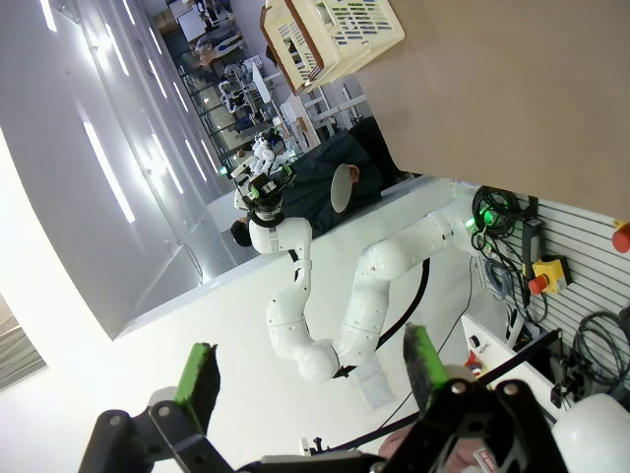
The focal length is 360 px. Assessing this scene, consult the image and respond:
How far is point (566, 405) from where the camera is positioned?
68.3 centimetres

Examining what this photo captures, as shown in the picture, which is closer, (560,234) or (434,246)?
(560,234)

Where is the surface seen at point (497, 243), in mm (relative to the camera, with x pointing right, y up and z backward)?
(525, 7, -922)

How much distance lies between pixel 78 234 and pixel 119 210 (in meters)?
0.861

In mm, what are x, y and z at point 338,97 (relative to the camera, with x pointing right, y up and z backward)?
(304, 1946, -4328)

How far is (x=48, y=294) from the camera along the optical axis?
5.657 feet

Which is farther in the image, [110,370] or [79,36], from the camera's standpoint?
[79,36]

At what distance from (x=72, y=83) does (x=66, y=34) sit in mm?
1040

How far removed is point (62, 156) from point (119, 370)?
1.724 meters

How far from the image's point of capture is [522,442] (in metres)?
0.071

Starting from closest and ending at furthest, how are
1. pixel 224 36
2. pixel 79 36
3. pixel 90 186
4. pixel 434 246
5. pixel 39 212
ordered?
pixel 434 246, pixel 39 212, pixel 90 186, pixel 79 36, pixel 224 36

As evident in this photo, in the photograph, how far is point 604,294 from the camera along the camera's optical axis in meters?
0.574

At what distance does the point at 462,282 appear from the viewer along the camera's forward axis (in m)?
1.600

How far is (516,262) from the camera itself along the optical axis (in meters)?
0.872

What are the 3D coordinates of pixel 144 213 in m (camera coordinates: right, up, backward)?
(-1.789, 0.344, -3.398)

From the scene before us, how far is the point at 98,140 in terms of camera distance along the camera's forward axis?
118.04 inches

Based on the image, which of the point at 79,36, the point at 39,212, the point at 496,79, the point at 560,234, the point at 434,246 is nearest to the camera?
the point at 496,79

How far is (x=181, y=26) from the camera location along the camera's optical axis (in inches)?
226.21

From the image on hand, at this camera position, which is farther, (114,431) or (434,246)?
(434,246)

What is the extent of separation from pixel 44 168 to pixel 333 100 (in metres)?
3.516

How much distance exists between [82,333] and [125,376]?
1.235 ft

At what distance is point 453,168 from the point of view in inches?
30.01

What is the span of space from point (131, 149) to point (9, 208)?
248.5 centimetres
